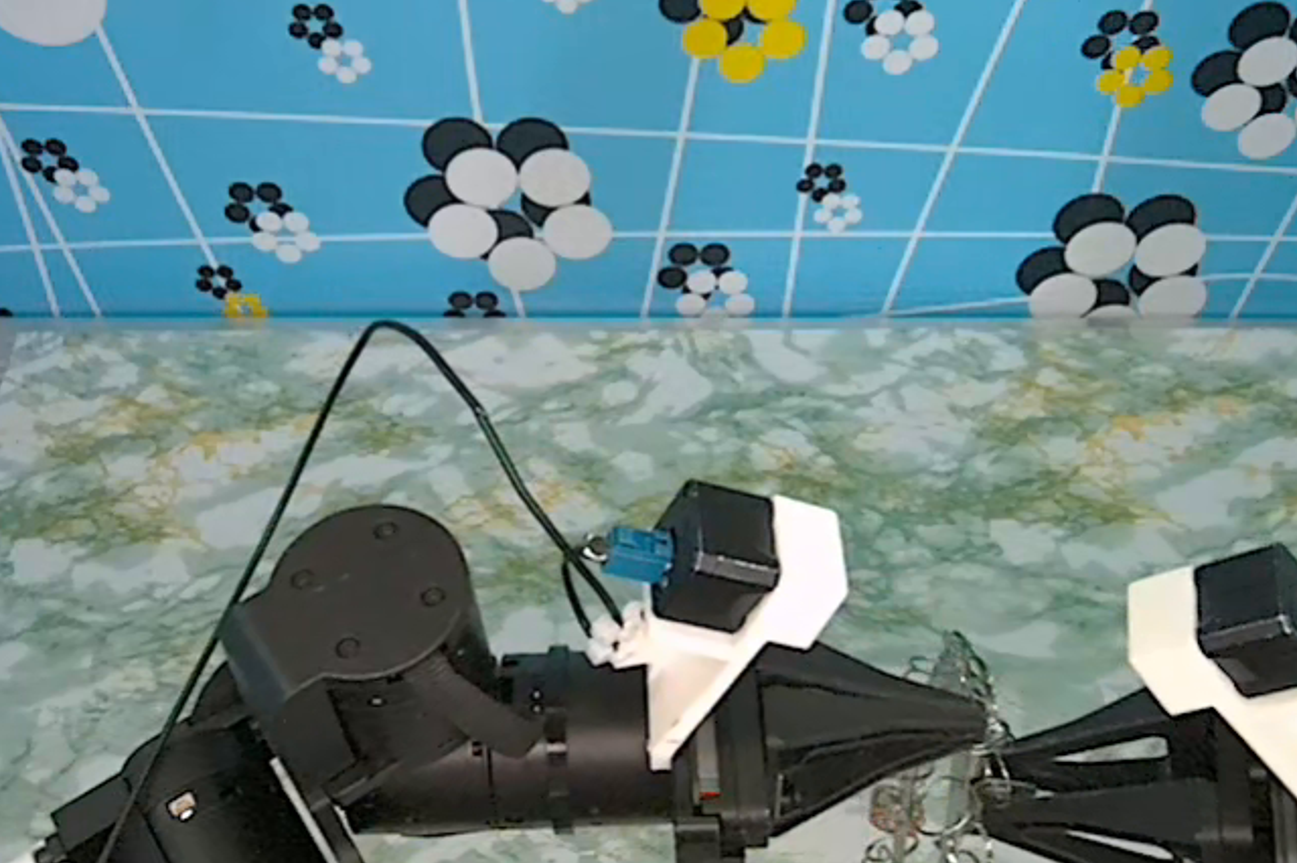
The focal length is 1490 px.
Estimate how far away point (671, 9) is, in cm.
105.1
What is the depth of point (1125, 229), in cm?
119.1
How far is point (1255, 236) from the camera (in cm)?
118.8
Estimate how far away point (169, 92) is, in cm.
108.9
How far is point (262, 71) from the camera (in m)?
1.078
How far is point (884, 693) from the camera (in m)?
0.466
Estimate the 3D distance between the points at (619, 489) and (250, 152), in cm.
38.0
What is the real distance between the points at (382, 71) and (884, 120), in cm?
37.4
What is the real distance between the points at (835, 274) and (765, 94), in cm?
19.1
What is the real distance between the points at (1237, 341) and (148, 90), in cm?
87.6
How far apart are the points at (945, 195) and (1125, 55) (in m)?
0.167
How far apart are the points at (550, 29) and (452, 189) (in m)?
0.163
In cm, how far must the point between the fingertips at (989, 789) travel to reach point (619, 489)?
62.4
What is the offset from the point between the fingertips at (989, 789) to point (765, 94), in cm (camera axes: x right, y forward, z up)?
-0.6, 58.0, 38.1
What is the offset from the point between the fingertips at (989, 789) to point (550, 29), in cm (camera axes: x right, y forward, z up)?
-16.3, 54.4, 41.8
